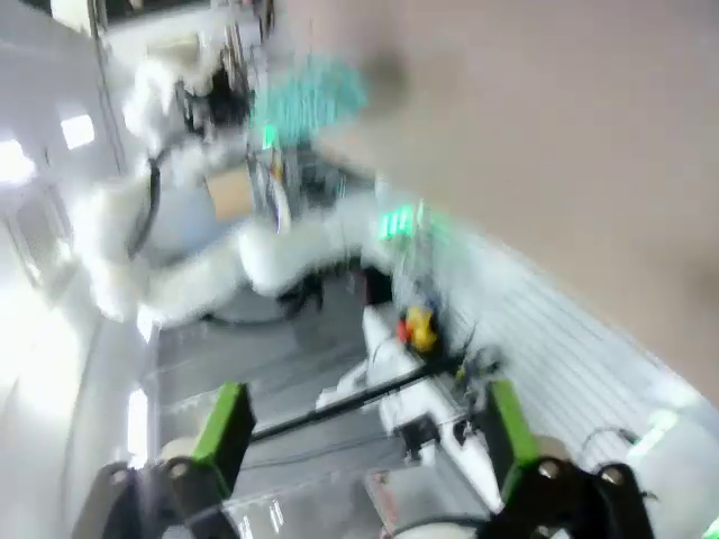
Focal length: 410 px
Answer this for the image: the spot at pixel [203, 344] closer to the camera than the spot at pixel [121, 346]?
No.
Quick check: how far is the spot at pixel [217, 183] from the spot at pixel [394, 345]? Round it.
219 cm.
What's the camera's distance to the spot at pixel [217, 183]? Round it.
274 cm.
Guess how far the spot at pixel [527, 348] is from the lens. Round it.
65 cm.
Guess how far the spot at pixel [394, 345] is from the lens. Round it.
106 cm.
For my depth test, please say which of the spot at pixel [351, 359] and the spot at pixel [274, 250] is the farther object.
The spot at pixel [351, 359].
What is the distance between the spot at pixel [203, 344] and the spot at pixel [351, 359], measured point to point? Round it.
159 cm.
